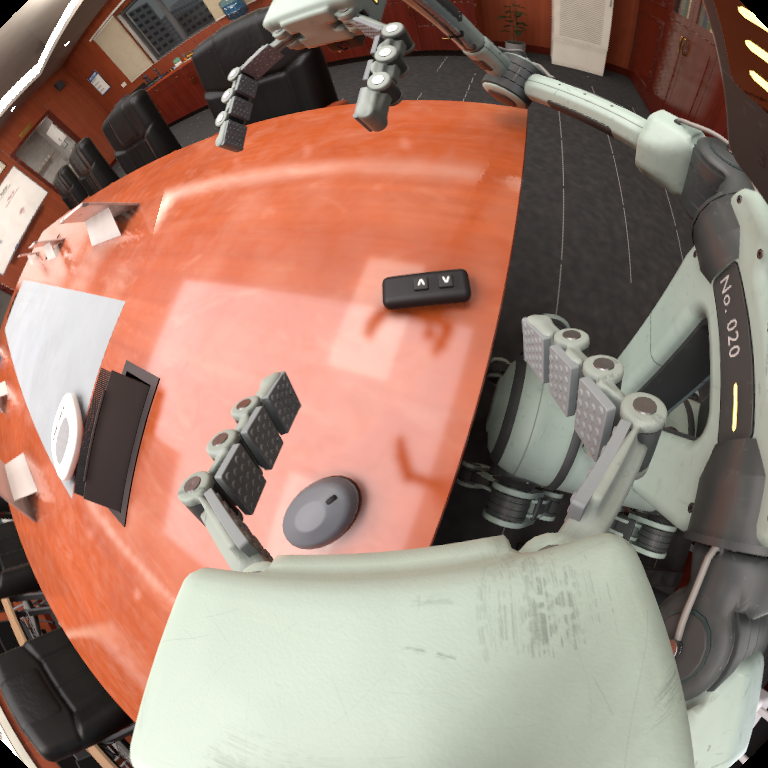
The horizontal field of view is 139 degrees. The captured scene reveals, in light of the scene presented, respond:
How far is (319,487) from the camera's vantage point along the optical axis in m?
0.281

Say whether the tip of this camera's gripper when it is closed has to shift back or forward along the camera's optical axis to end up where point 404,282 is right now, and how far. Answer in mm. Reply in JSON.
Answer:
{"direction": "forward", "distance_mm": 173}

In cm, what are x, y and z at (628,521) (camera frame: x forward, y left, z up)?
(50.8, -54.6, -30.7)

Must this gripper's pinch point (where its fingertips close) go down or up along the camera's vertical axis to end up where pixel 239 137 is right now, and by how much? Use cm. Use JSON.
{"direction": "up", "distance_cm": 19.1}

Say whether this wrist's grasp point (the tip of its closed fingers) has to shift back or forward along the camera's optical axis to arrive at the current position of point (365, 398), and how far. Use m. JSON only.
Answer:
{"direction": "forward", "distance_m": 0.173}

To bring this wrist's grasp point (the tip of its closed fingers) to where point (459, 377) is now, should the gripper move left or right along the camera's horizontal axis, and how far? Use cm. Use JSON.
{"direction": "right", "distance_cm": 6.5}

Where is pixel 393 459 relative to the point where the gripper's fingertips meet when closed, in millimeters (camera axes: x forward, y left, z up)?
(151, 0, -83)

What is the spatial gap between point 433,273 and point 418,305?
0.039 meters

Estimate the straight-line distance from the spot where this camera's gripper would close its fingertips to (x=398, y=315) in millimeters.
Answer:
198

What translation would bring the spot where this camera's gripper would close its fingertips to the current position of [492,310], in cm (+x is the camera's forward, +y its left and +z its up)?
(16.4, -10.5, 6.8)

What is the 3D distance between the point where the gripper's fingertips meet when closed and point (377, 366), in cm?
17.9

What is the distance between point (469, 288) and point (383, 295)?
3.58 inches

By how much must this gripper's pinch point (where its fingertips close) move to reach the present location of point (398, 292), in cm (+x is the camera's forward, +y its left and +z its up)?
(17.2, -0.6, 8.6)

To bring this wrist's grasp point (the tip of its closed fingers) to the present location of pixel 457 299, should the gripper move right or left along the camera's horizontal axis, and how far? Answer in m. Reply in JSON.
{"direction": "right", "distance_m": 0.066}

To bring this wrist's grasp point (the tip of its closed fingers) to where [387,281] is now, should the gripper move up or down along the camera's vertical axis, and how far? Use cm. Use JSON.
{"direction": "up", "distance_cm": 10.1}

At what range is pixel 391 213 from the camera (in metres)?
0.377

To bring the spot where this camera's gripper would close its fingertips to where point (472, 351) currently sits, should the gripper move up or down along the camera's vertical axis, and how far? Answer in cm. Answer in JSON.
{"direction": "up", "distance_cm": 2.3}

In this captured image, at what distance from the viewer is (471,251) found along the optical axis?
33.6cm

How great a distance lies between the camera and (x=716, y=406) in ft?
0.477

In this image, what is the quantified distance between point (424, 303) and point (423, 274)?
0.107 ft
